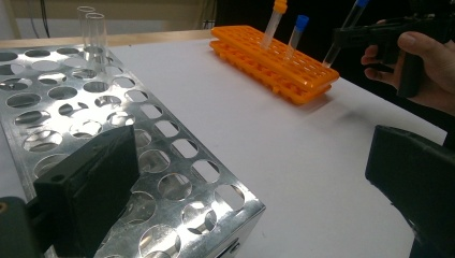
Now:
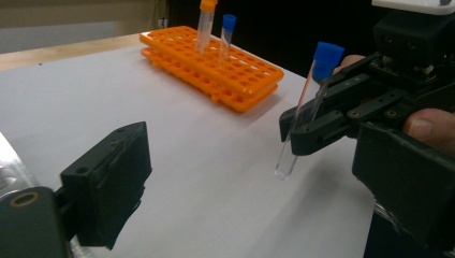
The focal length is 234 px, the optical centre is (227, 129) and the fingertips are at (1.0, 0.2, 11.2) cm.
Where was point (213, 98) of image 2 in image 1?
[274, 89]
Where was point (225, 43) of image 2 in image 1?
[295, 40]
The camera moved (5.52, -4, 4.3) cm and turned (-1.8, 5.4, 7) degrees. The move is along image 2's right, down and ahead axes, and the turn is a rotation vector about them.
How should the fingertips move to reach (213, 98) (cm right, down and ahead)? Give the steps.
Match in image 1: (274, 89)
Lens distortion: small
Corrected for the turn = (274, 89) rotated by (1.8, -5.4, -7) degrees = (246, 78)
Disparity in x = 246 - 213 = 33 px
Pixels from centre = 246 - 227 = 19 px
Depth = (focal length * move right - pixels from centre * move ahead) / disparity = (234 * 5.52 - 19 * 4.3) / 33 = (1291.68 - 81.7) / 33 = 1209.98 / 33 = 36.7 cm
Right of the camera = (x - centre x) * depth / focal length = (213 - 227) * 36.7 / 234 = -2.2 cm
Down from the camera = (y - centre y) * depth / focal length = (98 - 129) * 36.7 / 234 = -4.9 cm
Offset = (right, down, depth) - fingertips = (-2.2, -4.9, 36.7) - (1.0, 0.2, 11.2) = (-3.2, -5.1, 25.5) cm
Between the fingers? no
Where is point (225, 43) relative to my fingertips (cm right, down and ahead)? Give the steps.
Match in image 1: (295, 40)
Lens distortion: small
Corrected for the turn = (295, 40) rotated by (1.8, -5.4, -7) degrees = (261, 27)
Disparity in x = 261 - 225 = 36 px
Pixels from centre = 261 - 227 = 34 px
Depth = (focal length * move right - pixels from centre * move ahead) / disparity = (234 * 5.52 - 34 * 4.3) / 36 = (1291.68 - 146.2) / 36 = 1145.48 / 36 = 31.8 cm
Right of the camera = (x - centre x) * depth / focal length = (225 - 227) * 31.8 / 234 = -0.3 cm
Down from the camera = (y - centre y) * depth / focal length = (43 - 129) * 31.8 / 234 = -11.7 cm
Offset = (right, down, depth) - fingertips = (-0.3, -11.7, 31.8) - (1.0, 0.2, 11.2) = (-1.3, -11.9, 20.6) cm
Between the fingers? no
